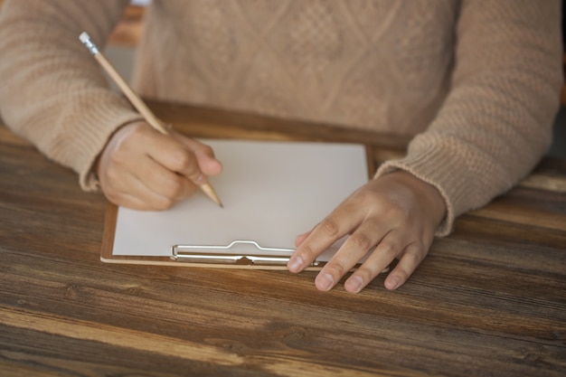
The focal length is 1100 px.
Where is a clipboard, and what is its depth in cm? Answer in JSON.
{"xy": [249, 210], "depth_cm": 89.3}
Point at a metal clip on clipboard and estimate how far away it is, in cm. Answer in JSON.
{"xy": [234, 256], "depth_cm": 83.0}
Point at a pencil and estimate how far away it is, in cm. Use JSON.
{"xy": [136, 100], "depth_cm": 89.9}
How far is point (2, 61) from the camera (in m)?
0.990
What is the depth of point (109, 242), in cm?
83.8
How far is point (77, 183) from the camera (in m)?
0.927
